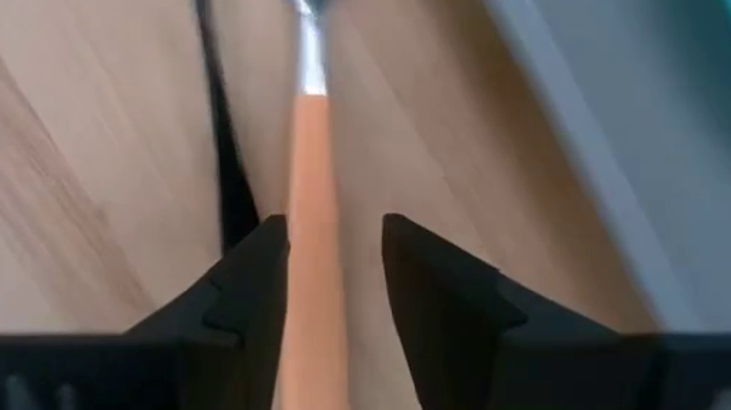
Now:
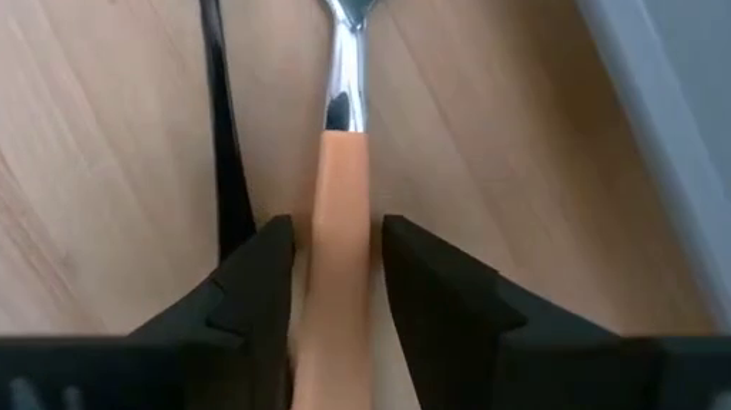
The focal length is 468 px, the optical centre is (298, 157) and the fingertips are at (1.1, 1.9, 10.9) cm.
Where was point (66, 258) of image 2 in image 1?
[99, 211]
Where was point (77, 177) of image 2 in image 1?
[107, 147]
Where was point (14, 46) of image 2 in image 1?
[54, 46]
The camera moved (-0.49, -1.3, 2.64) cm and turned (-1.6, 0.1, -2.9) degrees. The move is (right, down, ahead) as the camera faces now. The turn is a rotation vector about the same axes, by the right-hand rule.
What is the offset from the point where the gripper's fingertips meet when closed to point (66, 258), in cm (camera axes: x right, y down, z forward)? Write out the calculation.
In image 1: (99, 211)
Lens distortion: small
With the camera's turn undone = (99, 211) rotated by (1.6, -0.1, 2.9) degrees = (96, 188)
Parallax in y = 188 − 258 = -70 px
Pixels from centre = 188 − 157 = 31 px
Depth = (focal length × move down − pixels from centre × move ahead) / parallax = (468 × (-1.3) − 31 × 2.64) / (-70) = (-608.4 − 81.84) / (-70) = -690.24 / (-70) = 9.9 cm
Right of the camera = (x − centre x) × depth / focal length = (66 − 298) × 9.9 / 468 = -4.9 cm
Down from the camera = (y − centre y) × depth / focal length = (258 − 157) × 9.9 / 468 = 2.1 cm
From the fingertips = (right, down, depth) − fingertips = (-4.9, 2.1, 9.9) − (1.1, 1.9, 10.9) = (-6.0, 0.2, -1.0) cm
Between the fingers? no
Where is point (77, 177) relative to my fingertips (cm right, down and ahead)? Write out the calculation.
In image 1: (107, 147)
Lens distortion: small
With the camera's turn undone = (107, 147) rotated by (1.6, -0.1, 2.9) degrees = (107, 124)
Parallax in y = 124 − 177 = -53 px
Pixels from centre = 124 − 157 = -33 px
Depth = (focal length × move down − pixels from centre × move ahead) / parallax = (468 × (-1.3) − (-33) × 2.64) / (-53) = (-608.4 − (-87.12)) / (-53) = -521.28 / (-53) = 9.8 cm
Right of the camera = (x − centre x) × depth / focal length = (77 − 298) × 9.8 / 468 = -4.6 cm
Down from the camera = (y − centre y) × depth / focal length = (177 − 157) × 9.8 / 468 = 0.4 cm
From the fingertips = (right, down, depth) − fingertips = (-4.6, 0.4, 9.8) − (1.1, 1.9, 10.9) = (-5.7, -1.5, -1.1) cm
Between the fingers? no
